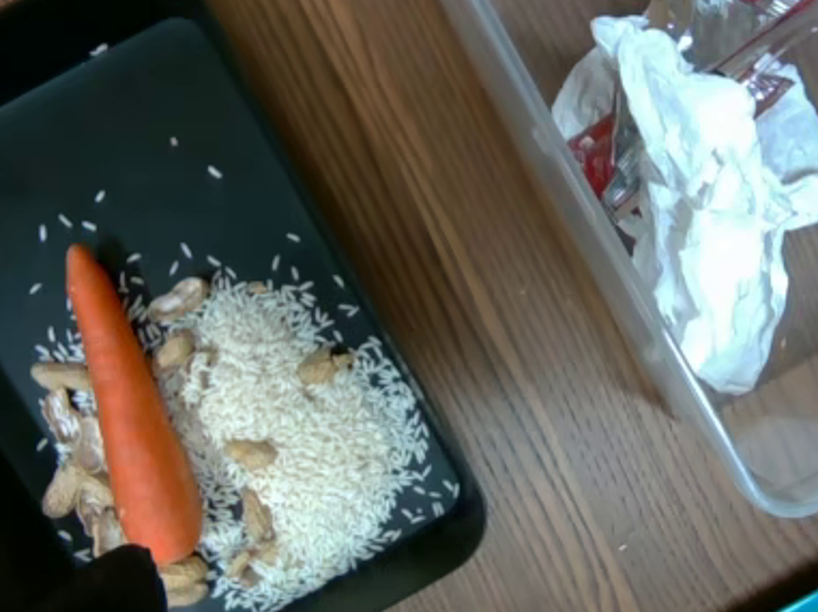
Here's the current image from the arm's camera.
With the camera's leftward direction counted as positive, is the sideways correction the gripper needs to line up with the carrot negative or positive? Positive.
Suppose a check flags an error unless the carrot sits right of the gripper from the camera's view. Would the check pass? No.
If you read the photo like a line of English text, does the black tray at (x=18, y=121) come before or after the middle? Before.
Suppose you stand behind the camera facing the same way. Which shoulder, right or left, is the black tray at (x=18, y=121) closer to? Left.
